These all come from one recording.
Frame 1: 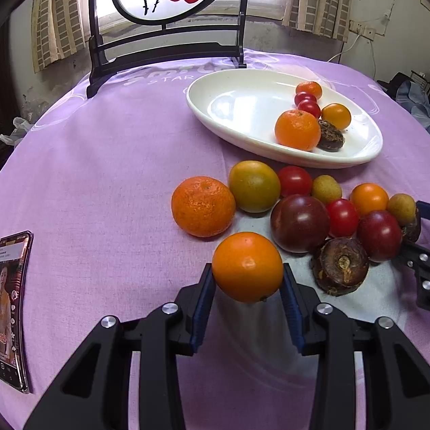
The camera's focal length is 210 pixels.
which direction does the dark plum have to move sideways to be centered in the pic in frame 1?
Left.
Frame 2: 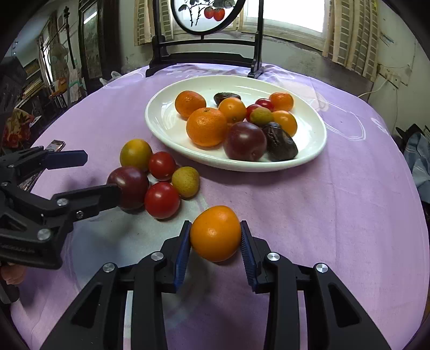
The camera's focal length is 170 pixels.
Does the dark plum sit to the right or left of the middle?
Left.
